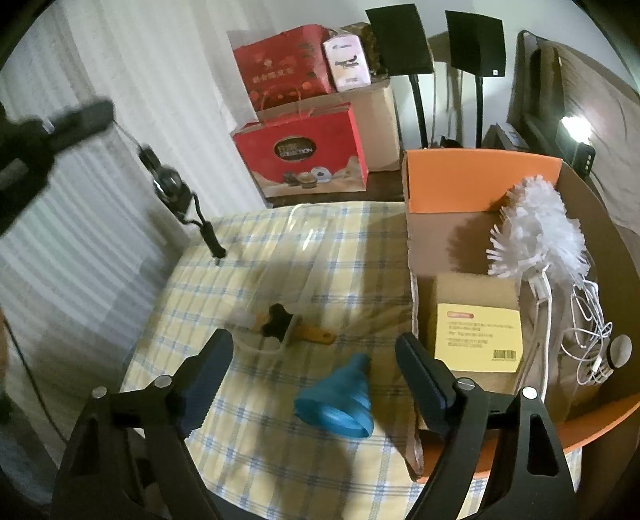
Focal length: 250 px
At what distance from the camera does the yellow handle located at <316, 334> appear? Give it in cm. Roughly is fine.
Maybe 24 cm.
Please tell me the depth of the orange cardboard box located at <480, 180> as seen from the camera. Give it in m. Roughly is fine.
Approximately 0.24 m.
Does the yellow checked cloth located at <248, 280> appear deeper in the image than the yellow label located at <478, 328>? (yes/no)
Yes.
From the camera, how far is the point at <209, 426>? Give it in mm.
I'd say 203 mm.
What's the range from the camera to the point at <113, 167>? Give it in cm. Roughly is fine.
The point at <113, 167> sits about 31 cm away.
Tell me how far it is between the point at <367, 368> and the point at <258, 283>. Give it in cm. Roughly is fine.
Roughly 17 cm in a straight line.
